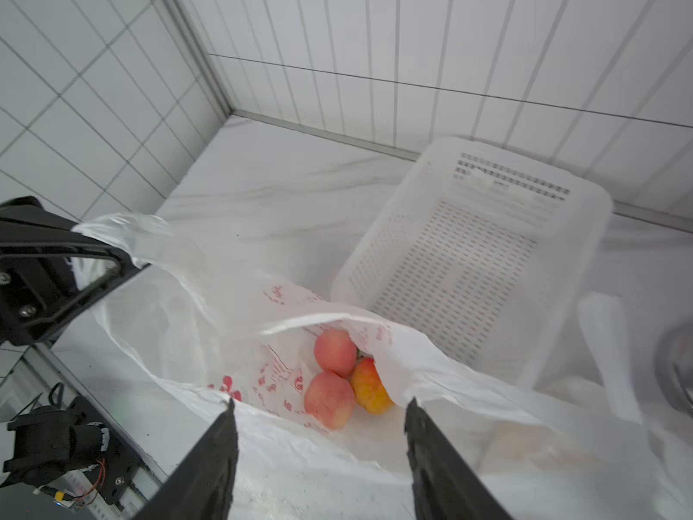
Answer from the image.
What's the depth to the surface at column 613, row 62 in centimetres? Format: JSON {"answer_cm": 39.9}
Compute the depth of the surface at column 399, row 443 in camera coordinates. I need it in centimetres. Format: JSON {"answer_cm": 42.3}
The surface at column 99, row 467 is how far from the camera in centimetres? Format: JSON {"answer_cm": 45.0}
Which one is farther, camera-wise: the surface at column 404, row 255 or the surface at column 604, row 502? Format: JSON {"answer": "surface at column 404, row 255"}
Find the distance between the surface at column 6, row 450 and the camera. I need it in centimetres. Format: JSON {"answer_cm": 33.8}
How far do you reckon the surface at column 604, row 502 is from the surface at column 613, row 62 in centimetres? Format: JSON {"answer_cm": 45.7}
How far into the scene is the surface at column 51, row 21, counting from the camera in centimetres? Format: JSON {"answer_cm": 45.3}
